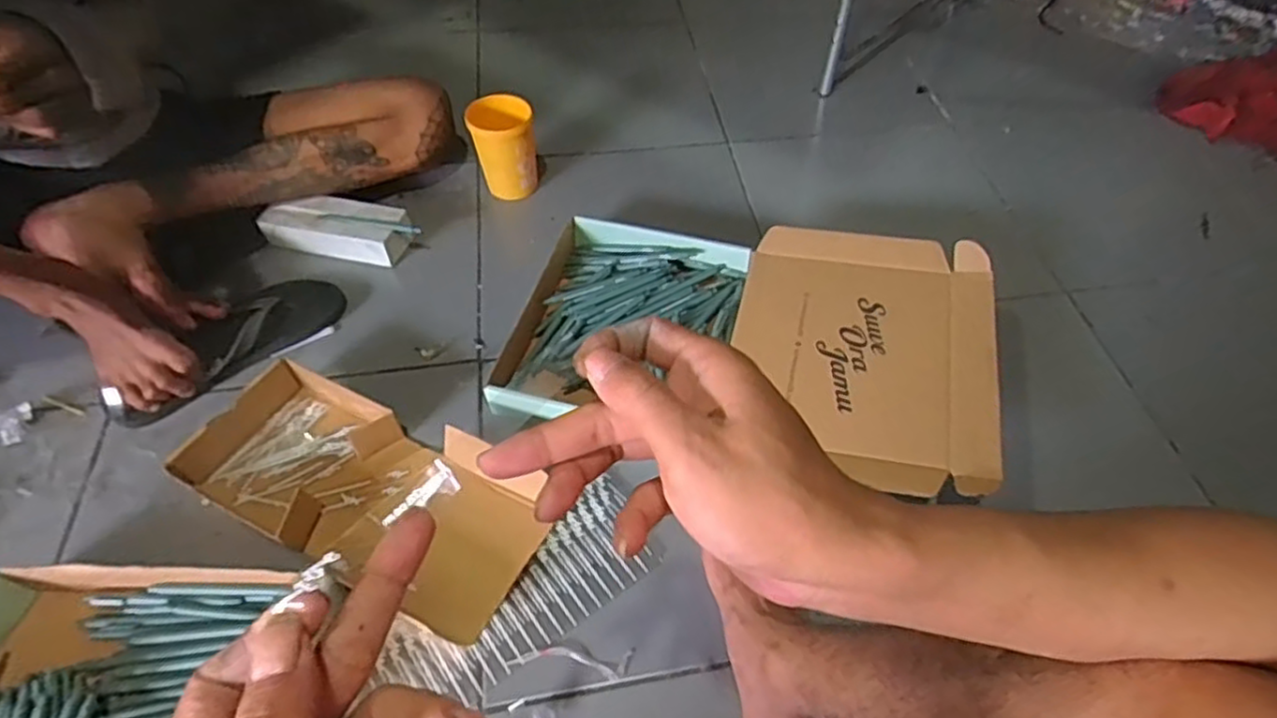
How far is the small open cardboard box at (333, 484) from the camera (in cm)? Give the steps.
Opposite edges: (229, 408), (522, 572)
Actual size ≈ 34.8 cm
Apparent size = sqrt((522 - 229)^2 + (572 - 408)^2) = 336 px
Focal length ≈ 690 px
Depth = focal length * actual size / apparent size = 690 * 34.8 / 336 = 71.5 cm
